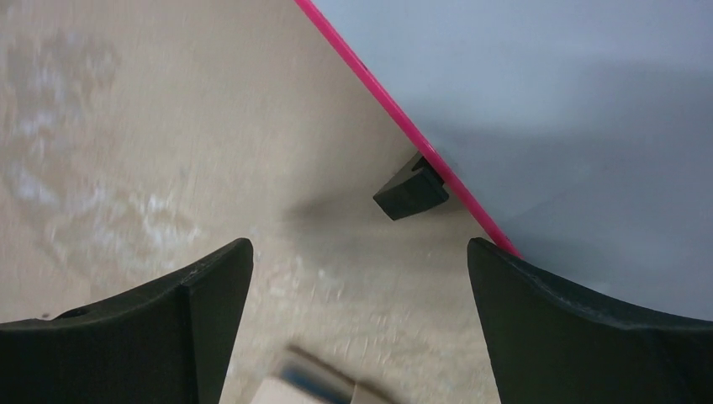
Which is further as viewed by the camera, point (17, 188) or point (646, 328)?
point (17, 188)

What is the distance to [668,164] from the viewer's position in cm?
13.7

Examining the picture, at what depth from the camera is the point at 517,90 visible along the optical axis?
0.135 metres

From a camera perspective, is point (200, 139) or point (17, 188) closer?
point (200, 139)

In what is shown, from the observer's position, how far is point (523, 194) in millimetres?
145

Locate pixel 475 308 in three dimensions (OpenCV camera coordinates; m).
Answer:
(0.052, 0.046, 0.169)

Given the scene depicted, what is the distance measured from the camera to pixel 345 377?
0.621 ft

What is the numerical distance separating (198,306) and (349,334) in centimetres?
9.7

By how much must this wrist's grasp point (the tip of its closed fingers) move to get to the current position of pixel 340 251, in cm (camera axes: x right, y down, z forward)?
(-0.9, 0.5, 2.1)

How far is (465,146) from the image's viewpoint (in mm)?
142

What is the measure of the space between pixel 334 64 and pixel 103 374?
0.126m

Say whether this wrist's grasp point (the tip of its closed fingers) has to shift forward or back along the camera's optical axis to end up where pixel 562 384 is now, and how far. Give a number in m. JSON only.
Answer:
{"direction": "back", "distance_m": 0.070}

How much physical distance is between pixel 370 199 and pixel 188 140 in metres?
0.087

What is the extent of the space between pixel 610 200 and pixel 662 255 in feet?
0.107

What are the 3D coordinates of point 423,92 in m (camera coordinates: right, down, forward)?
(0.023, -0.045, 0.141)

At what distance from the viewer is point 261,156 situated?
163mm

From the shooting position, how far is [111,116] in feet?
0.549

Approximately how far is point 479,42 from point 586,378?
0.113 metres

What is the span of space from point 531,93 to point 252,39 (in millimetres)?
113

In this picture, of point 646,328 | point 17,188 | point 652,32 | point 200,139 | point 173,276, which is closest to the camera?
point 646,328

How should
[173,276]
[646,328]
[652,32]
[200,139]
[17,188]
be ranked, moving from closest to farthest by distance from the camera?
[646,328]
[173,276]
[652,32]
[200,139]
[17,188]

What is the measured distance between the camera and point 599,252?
148 mm

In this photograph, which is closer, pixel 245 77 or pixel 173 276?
pixel 173 276

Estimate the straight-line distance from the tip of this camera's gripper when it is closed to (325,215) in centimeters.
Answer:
2.6

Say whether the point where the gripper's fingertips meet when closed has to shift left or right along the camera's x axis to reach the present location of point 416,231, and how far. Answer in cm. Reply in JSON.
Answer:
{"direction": "right", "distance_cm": 2.5}

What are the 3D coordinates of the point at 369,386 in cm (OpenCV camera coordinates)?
(0.3, 9.3, 18.9)

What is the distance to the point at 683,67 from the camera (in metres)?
0.130
